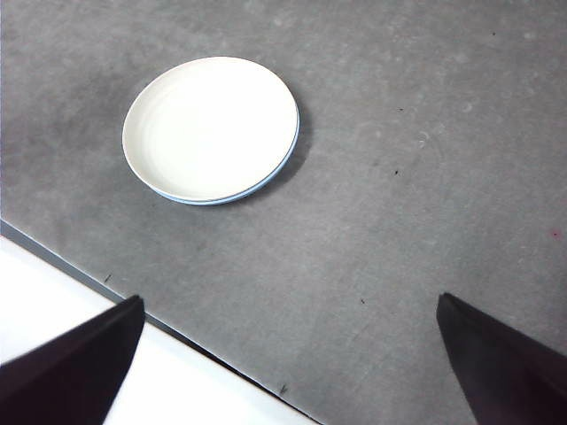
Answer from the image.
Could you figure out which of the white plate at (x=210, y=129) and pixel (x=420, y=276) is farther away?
white plate at (x=210, y=129)
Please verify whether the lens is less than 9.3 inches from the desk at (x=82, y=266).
No
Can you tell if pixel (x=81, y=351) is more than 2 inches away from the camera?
Yes
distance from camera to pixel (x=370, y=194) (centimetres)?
42.8
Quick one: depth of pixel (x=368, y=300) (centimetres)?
37.8
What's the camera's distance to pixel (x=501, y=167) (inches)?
16.5
